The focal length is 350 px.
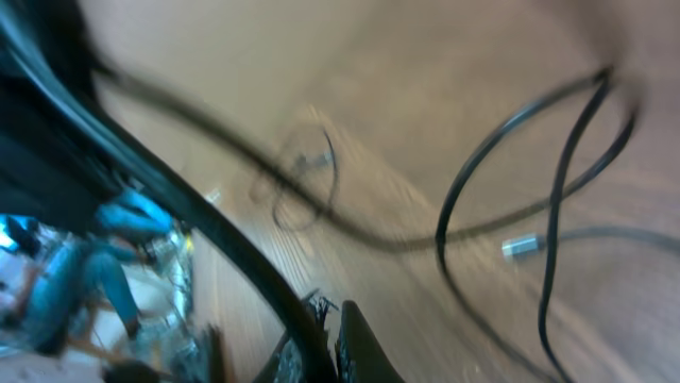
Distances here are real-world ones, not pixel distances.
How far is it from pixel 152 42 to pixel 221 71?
0.475 feet

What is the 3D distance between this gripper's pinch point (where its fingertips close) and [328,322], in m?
0.31

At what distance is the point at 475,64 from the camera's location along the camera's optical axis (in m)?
0.46

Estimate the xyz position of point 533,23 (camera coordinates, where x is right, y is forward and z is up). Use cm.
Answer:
(24.6, 42.7, 20.7)

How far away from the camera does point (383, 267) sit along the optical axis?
14.72 inches

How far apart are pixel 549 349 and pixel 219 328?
1.393 feet

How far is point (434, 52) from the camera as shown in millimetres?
535

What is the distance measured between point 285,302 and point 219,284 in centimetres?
54.6

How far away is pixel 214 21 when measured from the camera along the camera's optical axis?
2.381 ft

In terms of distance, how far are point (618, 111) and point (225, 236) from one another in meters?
0.36

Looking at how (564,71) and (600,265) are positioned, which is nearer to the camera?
(600,265)

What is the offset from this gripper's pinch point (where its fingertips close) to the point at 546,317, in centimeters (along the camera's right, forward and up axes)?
(15.5, 15.8, -5.9)

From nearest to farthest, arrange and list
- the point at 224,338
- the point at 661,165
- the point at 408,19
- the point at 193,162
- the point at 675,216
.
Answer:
the point at 675,216 → the point at 661,165 → the point at 224,338 → the point at 408,19 → the point at 193,162

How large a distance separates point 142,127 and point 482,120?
0.72m

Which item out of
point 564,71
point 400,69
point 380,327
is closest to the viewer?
point 380,327

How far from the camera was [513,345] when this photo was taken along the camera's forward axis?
0.842 ft

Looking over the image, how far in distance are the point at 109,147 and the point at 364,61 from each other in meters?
0.66

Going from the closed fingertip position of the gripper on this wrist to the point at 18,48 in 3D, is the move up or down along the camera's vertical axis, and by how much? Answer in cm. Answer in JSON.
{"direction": "up", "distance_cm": 5.9}

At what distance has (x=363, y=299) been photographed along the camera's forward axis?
368 mm

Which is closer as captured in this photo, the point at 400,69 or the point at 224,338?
the point at 224,338

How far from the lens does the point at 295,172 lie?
0.60 m

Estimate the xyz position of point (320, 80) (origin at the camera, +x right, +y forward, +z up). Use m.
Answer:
(-0.037, 0.756, 0.240)

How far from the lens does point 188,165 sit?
852mm

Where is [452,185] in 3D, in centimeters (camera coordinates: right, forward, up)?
(12.5, 37.4, 0.5)

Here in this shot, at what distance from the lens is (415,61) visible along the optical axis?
55.3 centimetres

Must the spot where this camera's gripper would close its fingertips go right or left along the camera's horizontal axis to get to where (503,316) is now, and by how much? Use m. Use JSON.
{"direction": "right", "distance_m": 0.132}

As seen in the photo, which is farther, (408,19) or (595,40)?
(408,19)
